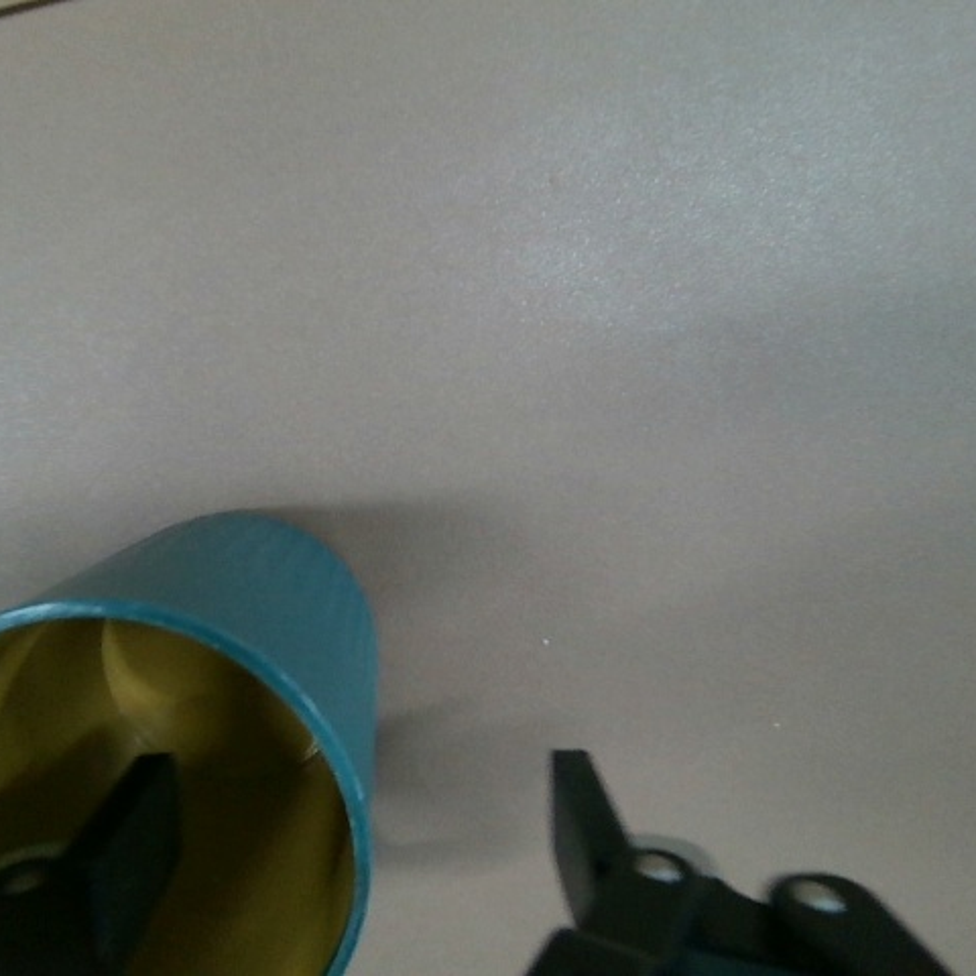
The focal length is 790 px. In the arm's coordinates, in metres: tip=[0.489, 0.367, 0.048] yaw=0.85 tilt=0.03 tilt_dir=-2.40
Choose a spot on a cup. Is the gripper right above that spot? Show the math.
Cup: at (277, 600)
Where the gripper would land: (363, 777)
Gap right in the image ~ -0.013 m
Gap up in the image ~ 0.043 m
Image right, in the arm's axes = (cos(yaw), sin(yaw)) = (cos(0.85), sin(0.85)) = (0.660, 0.751)
Image up, in the arm's axes = (-sin(yaw), cos(yaw)) = (-0.751, 0.660)
Move = gap right * image right + gap up * image up = -0.013 * (0.660, 0.751) + 0.043 * (-0.751, 0.660) = (-0.041, 0.019) m
New position = tip + move = (0.489, 0.367) + (-0.041, 0.019) = (0.448, 0.386) m
Length of the move = sqrt((-0.041)**2 + 0.019**2) = 0.045 m
Lined up (within 0.02 m)? 0.045 >= 0.02, so no
